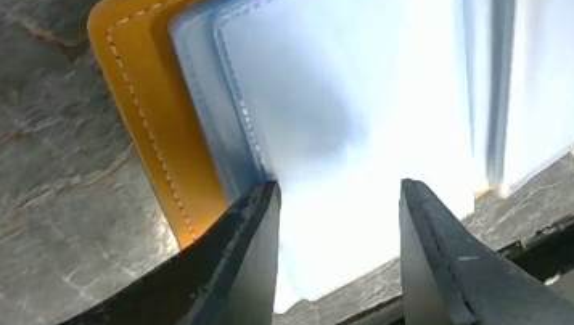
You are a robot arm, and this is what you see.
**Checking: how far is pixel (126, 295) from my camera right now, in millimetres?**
90 mm

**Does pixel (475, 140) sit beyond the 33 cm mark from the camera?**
No

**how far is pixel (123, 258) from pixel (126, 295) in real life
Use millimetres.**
65 mm

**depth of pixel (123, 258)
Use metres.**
0.153 m

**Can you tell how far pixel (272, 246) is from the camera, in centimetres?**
12.9 cm

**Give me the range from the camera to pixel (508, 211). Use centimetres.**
22.4 cm

